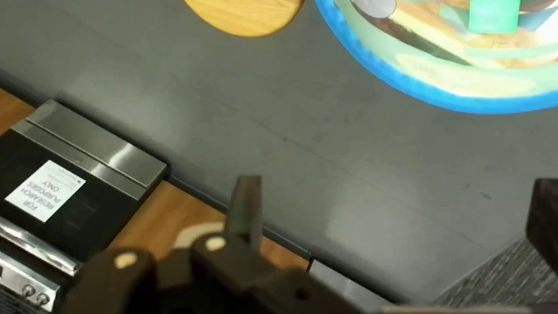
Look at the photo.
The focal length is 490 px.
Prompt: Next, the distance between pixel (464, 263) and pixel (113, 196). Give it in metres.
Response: Straight line: 1.712 metres.

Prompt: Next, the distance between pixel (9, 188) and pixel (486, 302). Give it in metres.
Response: Straight line: 2.332 metres.

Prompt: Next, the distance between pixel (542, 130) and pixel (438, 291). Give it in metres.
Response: Straight line: 1.126 metres.

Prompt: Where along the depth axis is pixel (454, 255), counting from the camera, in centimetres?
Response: 228.7 centimetres, roughly.

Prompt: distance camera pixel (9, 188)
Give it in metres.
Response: About 2.311 metres from the camera.

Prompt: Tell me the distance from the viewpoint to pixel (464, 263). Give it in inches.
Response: 90.5 inches or so.

